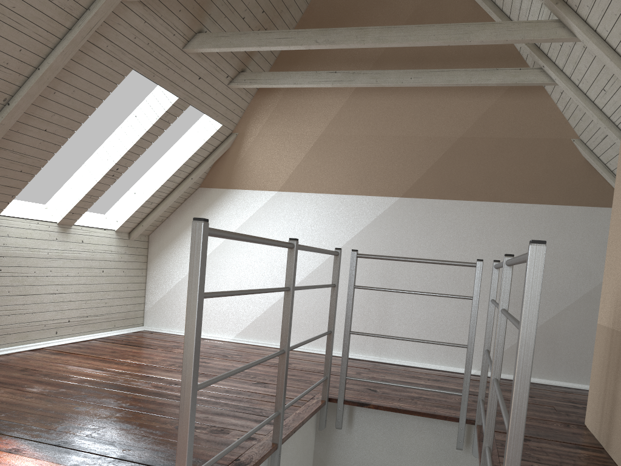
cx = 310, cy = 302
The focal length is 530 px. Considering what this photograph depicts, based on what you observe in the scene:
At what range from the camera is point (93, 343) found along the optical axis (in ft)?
13.1

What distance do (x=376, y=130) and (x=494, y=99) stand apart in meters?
0.82

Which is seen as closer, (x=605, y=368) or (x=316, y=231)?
(x=605, y=368)

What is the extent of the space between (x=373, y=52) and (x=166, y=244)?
2.36 metres

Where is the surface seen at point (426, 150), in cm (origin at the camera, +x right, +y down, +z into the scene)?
(83, -109, 384)

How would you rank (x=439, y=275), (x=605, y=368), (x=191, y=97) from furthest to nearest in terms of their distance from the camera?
(x=439, y=275) → (x=191, y=97) → (x=605, y=368)

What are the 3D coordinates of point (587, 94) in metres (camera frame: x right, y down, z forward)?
(1.52, -1.14, 2.92)

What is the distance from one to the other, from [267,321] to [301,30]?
2.33 m

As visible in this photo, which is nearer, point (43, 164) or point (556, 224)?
point (43, 164)

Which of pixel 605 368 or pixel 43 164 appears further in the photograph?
pixel 43 164

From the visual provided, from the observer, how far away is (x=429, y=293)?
9.11ft

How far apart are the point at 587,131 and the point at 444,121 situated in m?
0.90

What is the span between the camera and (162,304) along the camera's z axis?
4762mm

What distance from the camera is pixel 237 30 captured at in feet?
10.5

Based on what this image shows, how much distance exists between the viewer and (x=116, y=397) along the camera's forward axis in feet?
8.55

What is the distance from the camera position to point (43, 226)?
11.7 ft

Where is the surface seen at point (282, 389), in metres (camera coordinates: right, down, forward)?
(-0.11, 0.35, 2.13)

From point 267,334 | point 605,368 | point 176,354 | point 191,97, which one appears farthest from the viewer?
point 267,334

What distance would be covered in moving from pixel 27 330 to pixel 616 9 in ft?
12.0

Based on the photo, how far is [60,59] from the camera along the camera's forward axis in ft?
8.19

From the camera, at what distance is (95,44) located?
2.61m

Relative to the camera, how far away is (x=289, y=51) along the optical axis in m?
3.66

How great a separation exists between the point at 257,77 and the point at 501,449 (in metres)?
2.73
